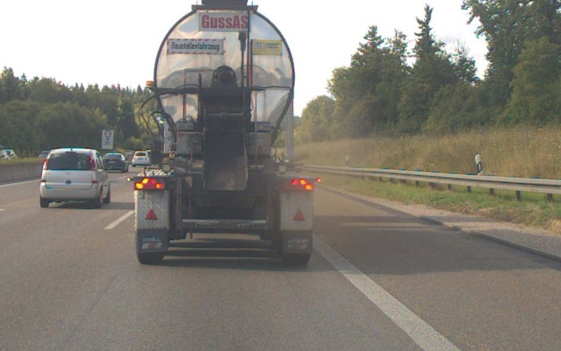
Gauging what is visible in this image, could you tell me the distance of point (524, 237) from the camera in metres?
17.6

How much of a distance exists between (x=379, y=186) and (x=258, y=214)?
23.9 meters

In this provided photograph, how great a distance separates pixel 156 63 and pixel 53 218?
9.89 metres

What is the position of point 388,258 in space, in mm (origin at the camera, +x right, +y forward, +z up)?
(1577, 14122, -1167)

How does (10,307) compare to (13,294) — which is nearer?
(10,307)

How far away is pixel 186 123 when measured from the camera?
13.0 metres

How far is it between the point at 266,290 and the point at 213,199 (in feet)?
7.17

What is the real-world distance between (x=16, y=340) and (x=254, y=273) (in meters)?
4.93

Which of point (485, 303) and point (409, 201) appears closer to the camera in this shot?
point (485, 303)

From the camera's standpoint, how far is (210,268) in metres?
12.6

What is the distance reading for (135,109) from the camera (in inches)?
497

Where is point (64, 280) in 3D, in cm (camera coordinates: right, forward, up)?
(-256, 1116, -119)

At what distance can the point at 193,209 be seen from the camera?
495 inches

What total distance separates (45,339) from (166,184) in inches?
194

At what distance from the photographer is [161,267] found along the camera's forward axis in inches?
495

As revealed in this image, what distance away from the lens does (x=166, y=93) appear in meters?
13.1

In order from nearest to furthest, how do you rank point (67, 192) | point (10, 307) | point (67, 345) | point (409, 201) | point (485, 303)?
point (67, 345) → point (10, 307) → point (485, 303) → point (67, 192) → point (409, 201)

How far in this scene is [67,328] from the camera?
8133 mm

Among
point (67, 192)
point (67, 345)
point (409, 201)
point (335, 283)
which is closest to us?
point (67, 345)

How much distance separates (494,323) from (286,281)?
3165mm

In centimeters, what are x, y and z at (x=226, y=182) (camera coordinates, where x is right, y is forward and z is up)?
(-70, 1238, -9)

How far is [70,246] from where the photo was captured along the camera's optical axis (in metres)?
15.3

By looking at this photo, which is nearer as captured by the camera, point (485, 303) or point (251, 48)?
point (485, 303)
